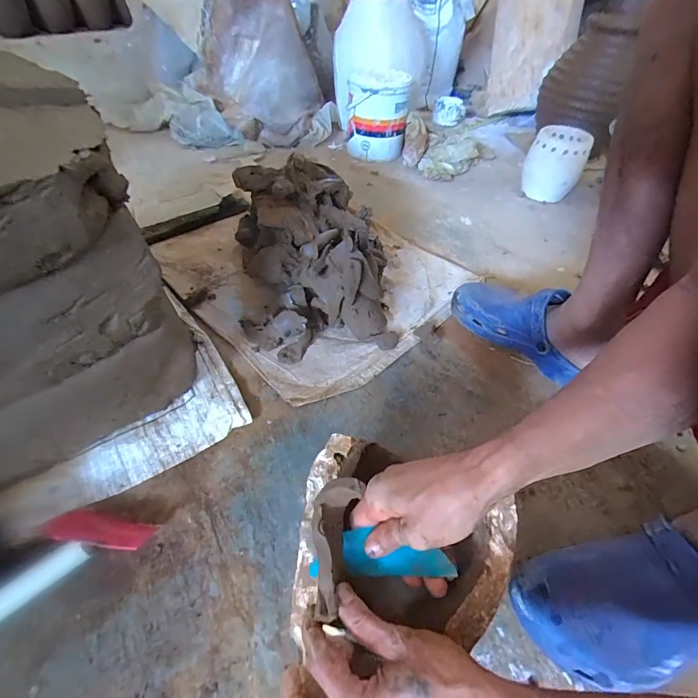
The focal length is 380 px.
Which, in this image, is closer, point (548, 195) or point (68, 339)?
point (68, 339)

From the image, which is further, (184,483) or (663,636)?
(184,483)

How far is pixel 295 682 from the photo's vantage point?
0.296 meters

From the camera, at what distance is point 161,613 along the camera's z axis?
14.69 inches

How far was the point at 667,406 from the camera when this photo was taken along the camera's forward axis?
0.284 meters

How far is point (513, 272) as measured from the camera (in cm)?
77.9

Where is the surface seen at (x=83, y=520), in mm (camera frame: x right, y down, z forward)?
(-286, 185, 414)

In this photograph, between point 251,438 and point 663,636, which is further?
point 251,438

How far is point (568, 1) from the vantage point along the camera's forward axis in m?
1.245

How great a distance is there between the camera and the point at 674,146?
39.2 cm

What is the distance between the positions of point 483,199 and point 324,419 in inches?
29.47

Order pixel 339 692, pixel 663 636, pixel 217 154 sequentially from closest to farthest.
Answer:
pixel 339 692, pixel 663 636, pixel 217 154

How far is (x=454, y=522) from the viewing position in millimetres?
291

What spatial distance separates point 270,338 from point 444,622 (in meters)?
0.433

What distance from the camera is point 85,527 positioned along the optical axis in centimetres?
40.7

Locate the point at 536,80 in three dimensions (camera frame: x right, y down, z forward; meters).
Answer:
(0.652, -0.935, 1.340)

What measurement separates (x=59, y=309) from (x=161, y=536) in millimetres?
257

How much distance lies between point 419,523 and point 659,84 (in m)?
0.482

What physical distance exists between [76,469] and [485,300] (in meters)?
0.616

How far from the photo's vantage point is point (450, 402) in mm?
559

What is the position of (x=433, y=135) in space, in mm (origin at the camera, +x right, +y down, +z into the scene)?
(229, -581, 1047)

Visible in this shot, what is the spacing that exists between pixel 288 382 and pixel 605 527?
0.436 m

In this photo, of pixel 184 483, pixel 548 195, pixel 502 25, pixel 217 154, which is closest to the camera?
pixel 184 483
